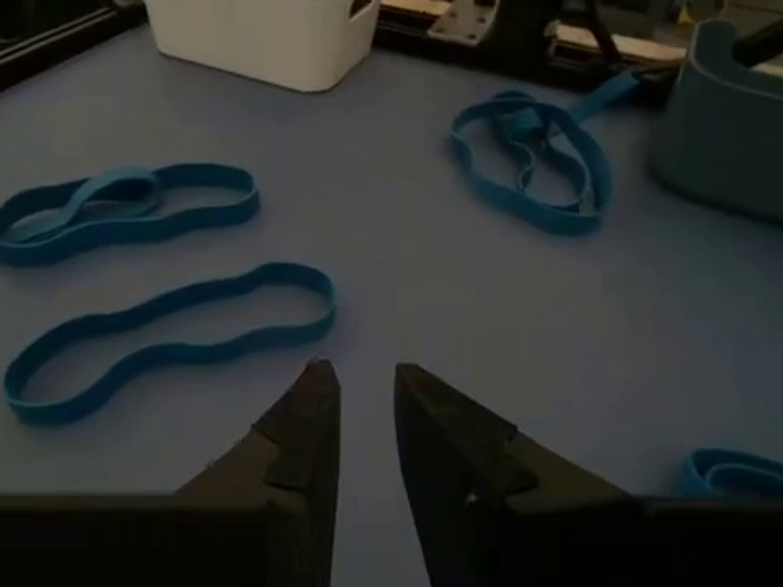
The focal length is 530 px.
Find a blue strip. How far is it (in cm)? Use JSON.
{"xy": [276, 274], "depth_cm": 28.0}
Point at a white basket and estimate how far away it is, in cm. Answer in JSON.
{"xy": [291, 43], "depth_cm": 42.1}
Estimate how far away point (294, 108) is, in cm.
42.7
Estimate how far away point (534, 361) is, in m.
0.255
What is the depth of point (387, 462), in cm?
21.4
